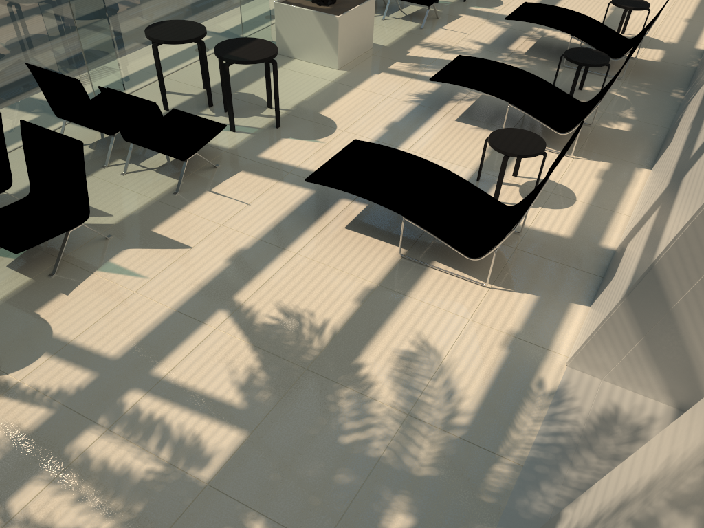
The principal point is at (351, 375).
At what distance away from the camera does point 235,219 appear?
561cm

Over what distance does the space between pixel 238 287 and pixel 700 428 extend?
12.7 feet

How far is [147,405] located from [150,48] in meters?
5.47

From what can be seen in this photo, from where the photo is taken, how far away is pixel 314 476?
374 cm

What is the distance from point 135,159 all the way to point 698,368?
18.3ft

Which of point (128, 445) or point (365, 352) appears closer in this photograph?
point (128, 445)

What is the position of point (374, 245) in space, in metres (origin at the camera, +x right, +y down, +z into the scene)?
(0.20, -1.17, 5.41)

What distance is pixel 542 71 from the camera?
8.34 m

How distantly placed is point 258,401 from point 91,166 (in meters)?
3.70

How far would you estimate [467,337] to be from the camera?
4644 millimetres

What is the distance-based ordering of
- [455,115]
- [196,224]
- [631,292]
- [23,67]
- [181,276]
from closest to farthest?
[631,292] < [181,276] < [196,224] < [23,67] < [455,115]

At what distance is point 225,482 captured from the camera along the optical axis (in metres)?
3.68

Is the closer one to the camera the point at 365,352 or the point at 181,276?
the point at 365,352

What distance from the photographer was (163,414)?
13.2ft

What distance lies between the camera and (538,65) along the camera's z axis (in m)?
8.49

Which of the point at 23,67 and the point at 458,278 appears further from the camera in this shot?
the point at 23,67

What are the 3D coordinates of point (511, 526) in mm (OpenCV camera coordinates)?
(944, 898, 3556)

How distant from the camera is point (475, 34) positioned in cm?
927

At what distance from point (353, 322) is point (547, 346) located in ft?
4.97

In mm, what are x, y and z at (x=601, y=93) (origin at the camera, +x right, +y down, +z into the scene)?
(2730, -3078, 6549)

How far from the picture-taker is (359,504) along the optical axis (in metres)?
3.62

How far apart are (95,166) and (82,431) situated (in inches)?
138

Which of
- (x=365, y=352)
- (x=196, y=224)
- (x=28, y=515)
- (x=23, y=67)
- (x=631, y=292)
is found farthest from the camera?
(x=23, y=67)
